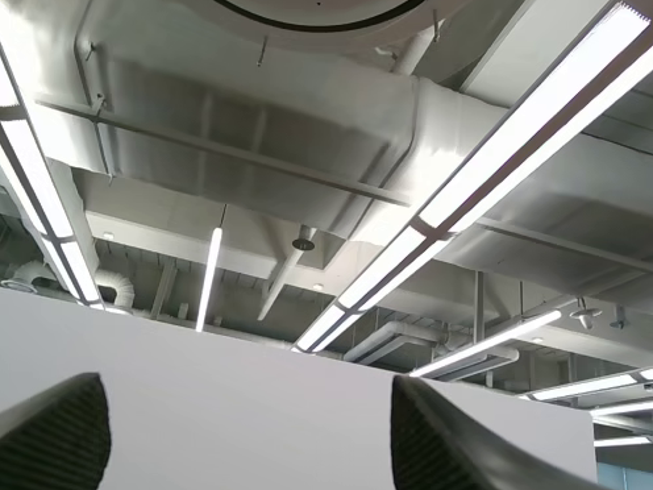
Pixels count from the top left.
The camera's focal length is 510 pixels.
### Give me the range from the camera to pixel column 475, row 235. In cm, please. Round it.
247 cm

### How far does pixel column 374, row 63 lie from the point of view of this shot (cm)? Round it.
219 cm

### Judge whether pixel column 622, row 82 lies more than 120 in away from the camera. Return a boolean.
false

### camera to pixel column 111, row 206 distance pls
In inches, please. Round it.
143 in

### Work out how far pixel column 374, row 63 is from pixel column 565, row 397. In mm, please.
4178 mm

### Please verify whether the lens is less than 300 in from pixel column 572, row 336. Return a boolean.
true

